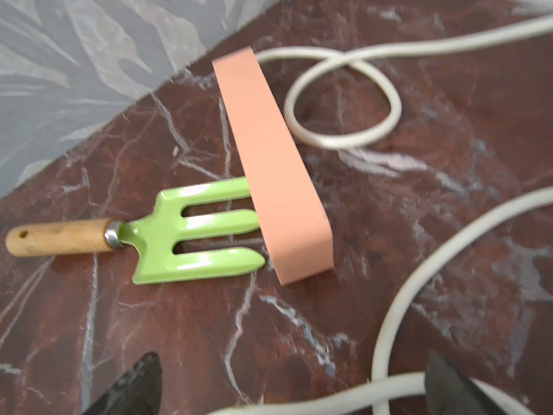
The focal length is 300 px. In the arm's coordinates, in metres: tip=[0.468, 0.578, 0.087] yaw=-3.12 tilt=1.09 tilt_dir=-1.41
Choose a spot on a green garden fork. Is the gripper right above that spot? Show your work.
Green garden fork: at (163, 228)
Going straight down, the gripper lands at: (328, 386)
Error right in the picture ≈ -0.111 m
Error up in the picture ≈ 0.089 m
Picture right, in the arm's axes = (cos(yaw), sin(yaw)) = (cos(-3.12), sin(-3.12)) = (-1.000, -0.022)
Picture up, in the arm's axes = (-sin(yaw), cos(yaw)) = (0.022, -1.000)
Move = error right × picture right + error up × picture up = -0.111 × (-1.000, -0.022) + 0.089 × (0.022, -1.000) = (0.113, -0.087) m
New position = tip + move = (0.468, 0.578) + (0.113, -0.087) = (0.581, 0.491) m
Distance to move = √(0.113² + (-0.087)²) = 0.143 m
Lined up (within 0.02 m)? 0.143 ≥ 0.02, so no
